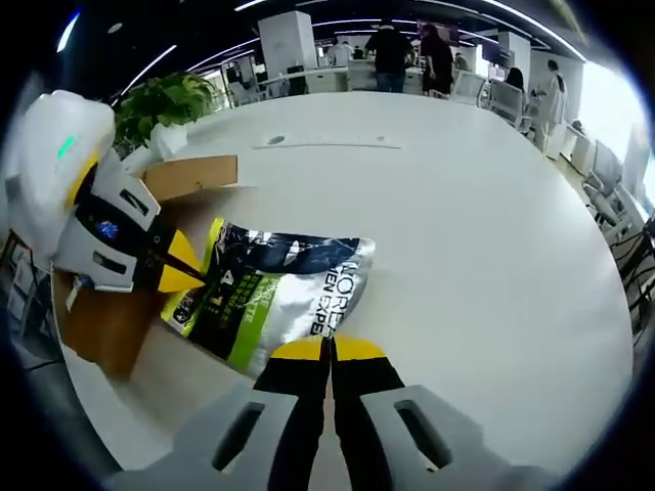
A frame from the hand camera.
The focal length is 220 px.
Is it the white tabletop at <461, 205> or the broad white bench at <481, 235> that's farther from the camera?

white tabletop

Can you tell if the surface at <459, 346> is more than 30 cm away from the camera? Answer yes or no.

No.

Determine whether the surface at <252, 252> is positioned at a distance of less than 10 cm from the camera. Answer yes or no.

No.

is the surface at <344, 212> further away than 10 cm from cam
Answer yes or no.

Yes.

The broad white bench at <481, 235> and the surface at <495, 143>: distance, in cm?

35.1

